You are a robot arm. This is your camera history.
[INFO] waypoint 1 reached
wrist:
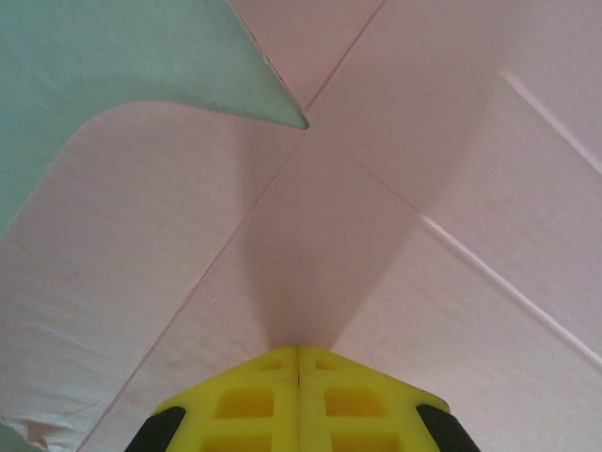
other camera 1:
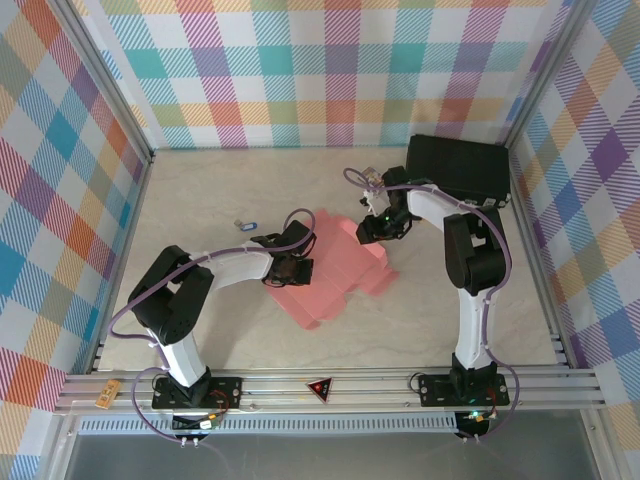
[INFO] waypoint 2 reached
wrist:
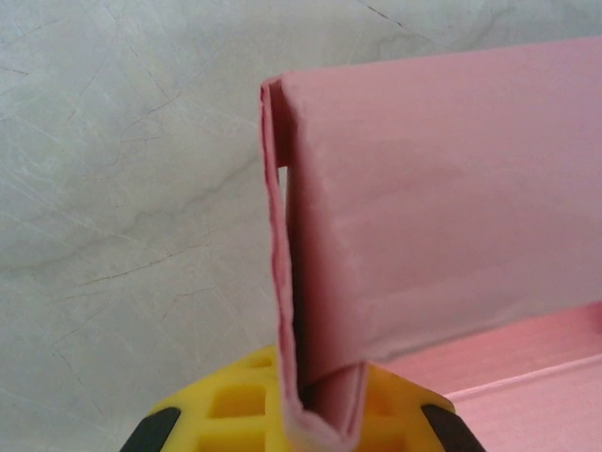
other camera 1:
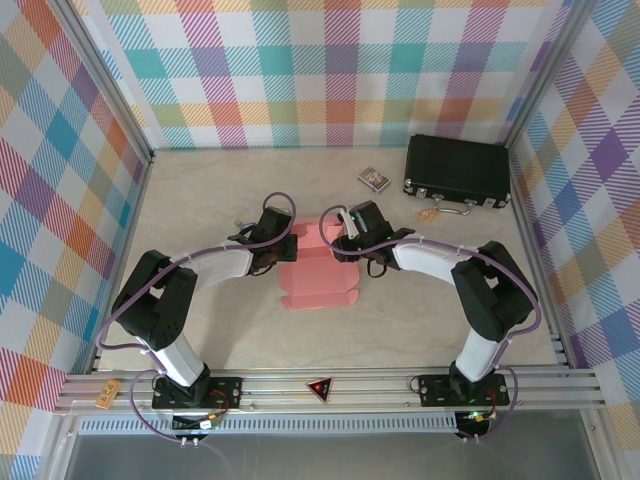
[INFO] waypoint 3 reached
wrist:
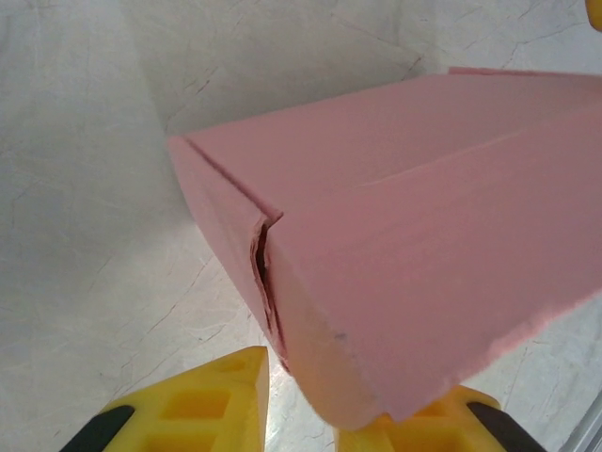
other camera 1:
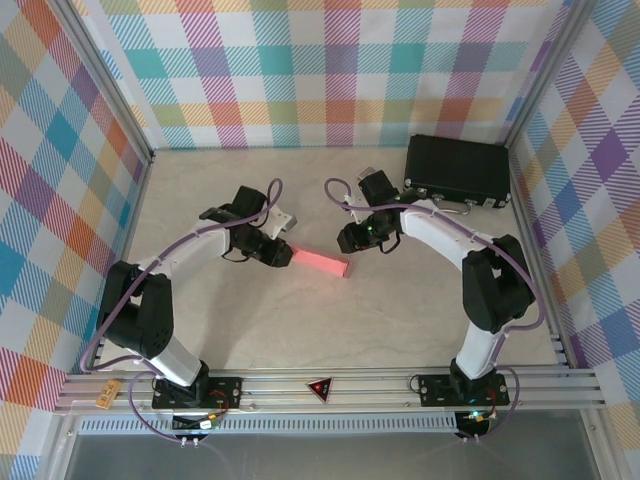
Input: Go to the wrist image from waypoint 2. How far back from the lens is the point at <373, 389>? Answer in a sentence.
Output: That's 0.070 m.
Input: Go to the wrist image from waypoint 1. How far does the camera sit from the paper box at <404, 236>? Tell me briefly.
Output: Maybe 0.095 m.
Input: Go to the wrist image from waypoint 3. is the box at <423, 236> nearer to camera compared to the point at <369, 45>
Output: yes
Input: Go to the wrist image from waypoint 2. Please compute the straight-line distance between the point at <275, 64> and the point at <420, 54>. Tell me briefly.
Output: Roughly 0.066 m in a straight line.
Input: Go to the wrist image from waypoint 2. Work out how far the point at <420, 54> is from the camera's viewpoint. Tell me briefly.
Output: Close to 0.163 m.
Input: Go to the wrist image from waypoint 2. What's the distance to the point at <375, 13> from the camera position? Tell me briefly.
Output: 0.163 m.
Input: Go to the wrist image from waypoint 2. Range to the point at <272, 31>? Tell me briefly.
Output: About 0.153 m from the camera.
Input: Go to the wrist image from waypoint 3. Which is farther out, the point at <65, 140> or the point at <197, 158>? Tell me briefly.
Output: Looks like the point at <65, 140>.
